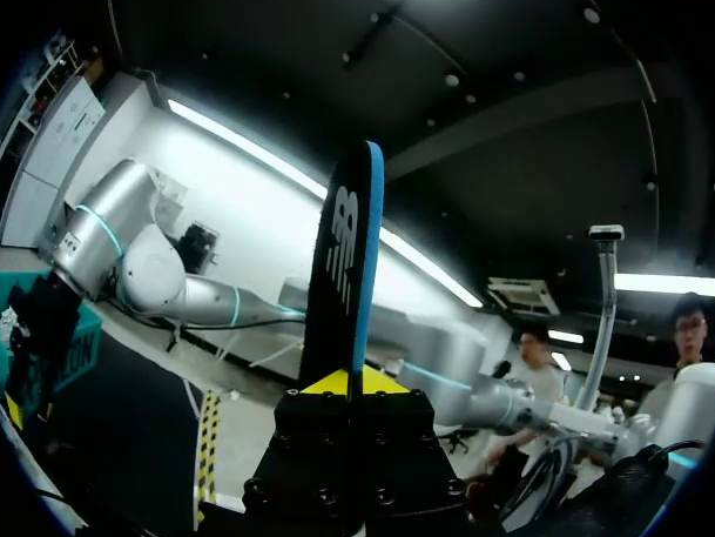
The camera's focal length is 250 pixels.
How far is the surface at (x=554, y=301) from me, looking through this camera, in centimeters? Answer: Approximately 258.4 centimeters.
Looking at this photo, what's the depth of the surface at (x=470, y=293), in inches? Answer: Approximately 149.7 inches.
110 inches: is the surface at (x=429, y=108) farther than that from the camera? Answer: No.
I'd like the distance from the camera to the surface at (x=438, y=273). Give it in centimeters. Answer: Approximately 370.8 centimeters.
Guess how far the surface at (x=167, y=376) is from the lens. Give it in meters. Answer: Approximately 0.613 meters.
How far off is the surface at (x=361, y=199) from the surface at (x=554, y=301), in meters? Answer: Approximately 3.682 meters.
